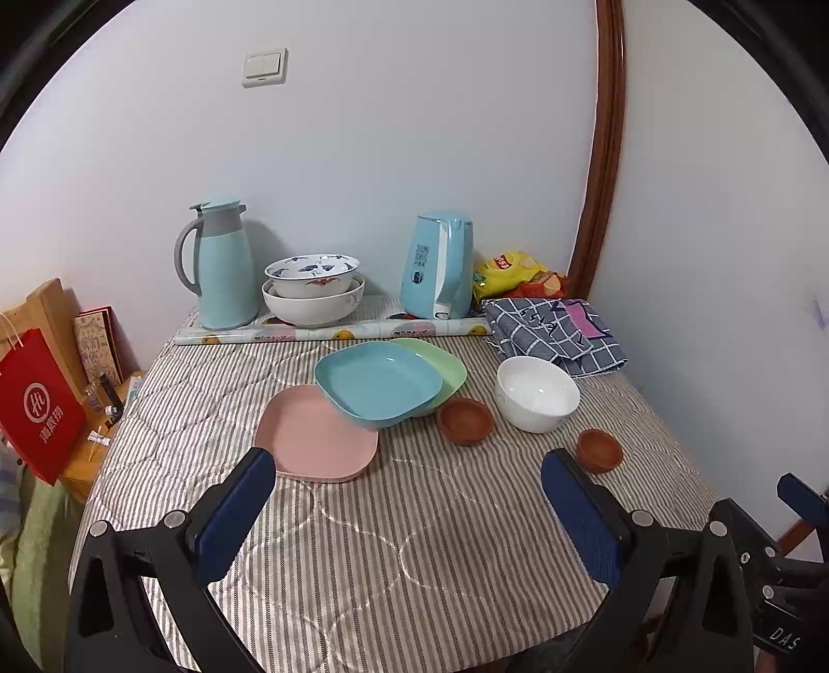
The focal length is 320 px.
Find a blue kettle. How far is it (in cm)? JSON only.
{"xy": [441, 263], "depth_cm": 54.6}
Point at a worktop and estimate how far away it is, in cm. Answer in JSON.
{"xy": [394, 543], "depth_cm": 27.3}
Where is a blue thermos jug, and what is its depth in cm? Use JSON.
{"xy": [222, 263], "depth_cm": 47.8}
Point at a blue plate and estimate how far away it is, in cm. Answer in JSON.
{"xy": [377, 383], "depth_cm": 41.5}
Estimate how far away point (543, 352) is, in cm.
47.9
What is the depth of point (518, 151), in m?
0.589
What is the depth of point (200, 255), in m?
0.459
